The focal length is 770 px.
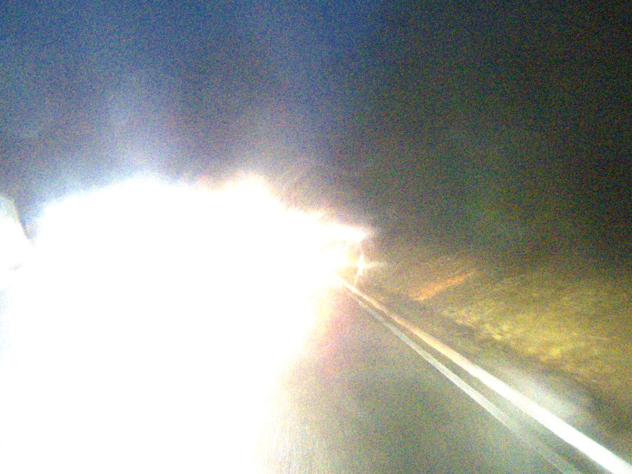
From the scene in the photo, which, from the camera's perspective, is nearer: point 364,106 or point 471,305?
point 471,305

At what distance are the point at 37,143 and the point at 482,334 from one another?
50715mm

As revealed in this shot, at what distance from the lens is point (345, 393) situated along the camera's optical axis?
7717 millimetres

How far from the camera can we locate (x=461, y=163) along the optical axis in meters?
30.5

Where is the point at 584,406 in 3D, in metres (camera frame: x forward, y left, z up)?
(6.59, -2.32, -1.39)

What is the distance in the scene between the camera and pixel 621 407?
22.7 ft

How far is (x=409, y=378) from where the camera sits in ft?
29.3

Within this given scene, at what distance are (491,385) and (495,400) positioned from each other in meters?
0.74

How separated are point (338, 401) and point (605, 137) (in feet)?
41.4

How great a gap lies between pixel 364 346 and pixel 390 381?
2.97 metres

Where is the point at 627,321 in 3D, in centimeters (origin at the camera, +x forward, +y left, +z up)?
(929, -378, -98)

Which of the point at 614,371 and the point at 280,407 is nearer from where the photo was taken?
the point at 280,407

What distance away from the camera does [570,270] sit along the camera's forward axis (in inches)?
564

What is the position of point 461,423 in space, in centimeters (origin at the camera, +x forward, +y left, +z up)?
(698, -133, -162)

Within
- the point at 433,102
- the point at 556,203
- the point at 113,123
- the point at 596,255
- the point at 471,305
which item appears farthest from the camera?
the point at 113,123

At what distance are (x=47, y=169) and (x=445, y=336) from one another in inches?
1900

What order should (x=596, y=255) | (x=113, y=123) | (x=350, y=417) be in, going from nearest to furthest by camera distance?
(x=350, y=417), (x=596, y=255), (x=113, y=123)

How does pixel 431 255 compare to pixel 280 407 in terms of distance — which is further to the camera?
pixel 431 255

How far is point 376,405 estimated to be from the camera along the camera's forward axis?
24.5 feet

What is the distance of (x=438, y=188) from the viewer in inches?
1383

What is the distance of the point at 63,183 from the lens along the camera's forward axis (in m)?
57.5

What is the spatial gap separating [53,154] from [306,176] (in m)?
18.8

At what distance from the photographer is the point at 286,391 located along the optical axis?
26.6 ft
